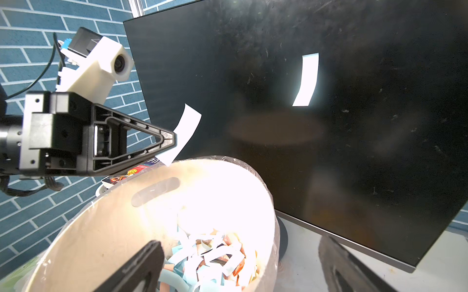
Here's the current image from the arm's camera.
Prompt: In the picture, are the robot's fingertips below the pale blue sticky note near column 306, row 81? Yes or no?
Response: yes

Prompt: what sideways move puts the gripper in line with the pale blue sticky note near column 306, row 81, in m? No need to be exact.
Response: 0.10 m right

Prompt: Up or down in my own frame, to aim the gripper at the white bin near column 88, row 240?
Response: down

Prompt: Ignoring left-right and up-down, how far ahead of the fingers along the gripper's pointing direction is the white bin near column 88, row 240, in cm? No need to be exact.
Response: 9 cm

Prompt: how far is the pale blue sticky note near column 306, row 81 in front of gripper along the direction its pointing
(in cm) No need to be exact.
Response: 18 cm

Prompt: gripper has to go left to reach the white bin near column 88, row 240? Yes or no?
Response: yes

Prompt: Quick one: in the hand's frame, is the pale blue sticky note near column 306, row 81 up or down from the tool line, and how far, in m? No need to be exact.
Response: 0.07 m up

